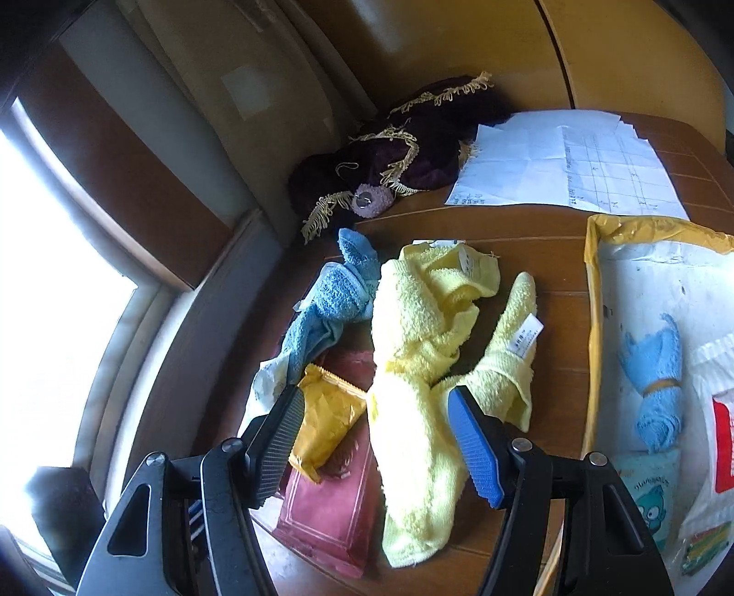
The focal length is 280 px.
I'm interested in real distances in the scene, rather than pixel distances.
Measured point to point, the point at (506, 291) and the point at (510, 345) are 69 mm apart.
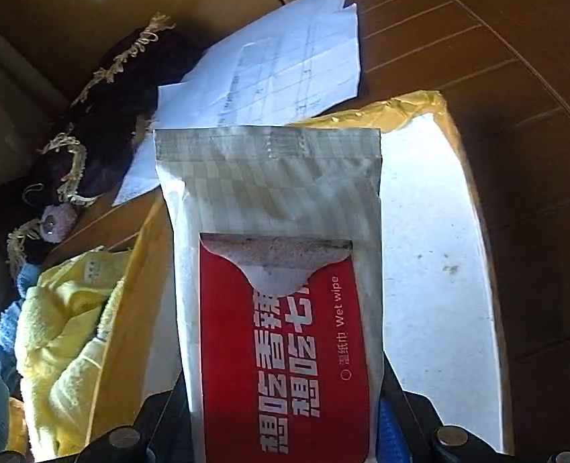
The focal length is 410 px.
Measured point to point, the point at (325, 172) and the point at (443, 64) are 222 mm apart.
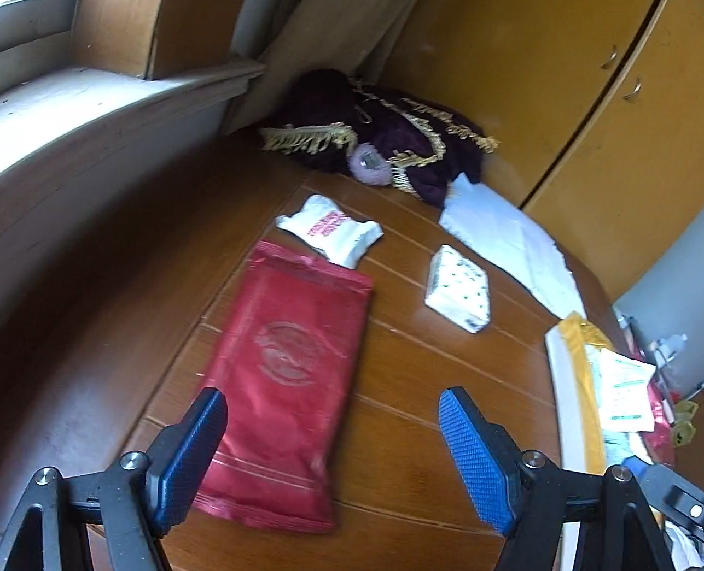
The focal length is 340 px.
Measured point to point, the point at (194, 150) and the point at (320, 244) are 171 mm apart.
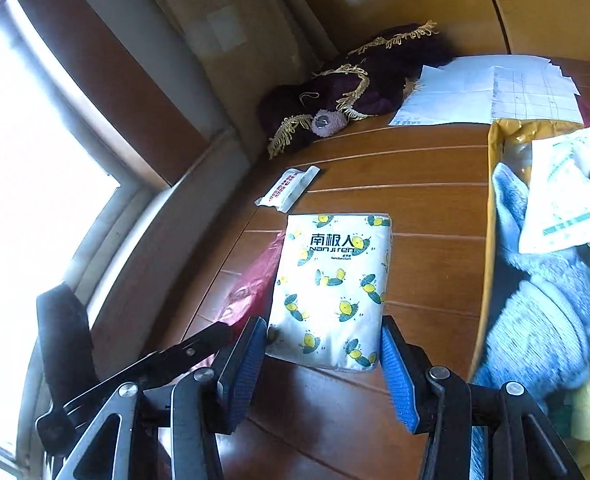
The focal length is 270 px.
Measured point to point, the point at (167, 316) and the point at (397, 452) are 337 mm apart.
